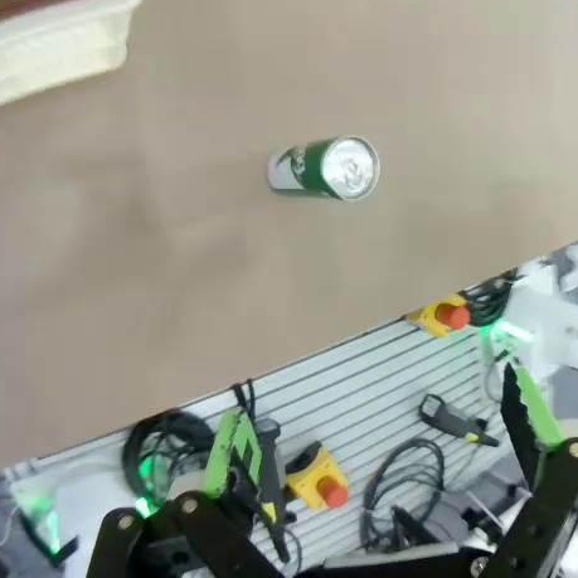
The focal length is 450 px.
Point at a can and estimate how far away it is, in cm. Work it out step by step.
Pixel: (338, 168)
Endpoints: (324, 140), (324, 194)
Size in pixels = 194 - 140 = 54 px
True size: about 4.4 cm
Depth = focal length * true size / size in pixels = 450 * 4.4 / 54 = 36.7 cm
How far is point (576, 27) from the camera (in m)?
0.666
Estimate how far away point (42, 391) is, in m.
0.370
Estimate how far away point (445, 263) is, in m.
0.601
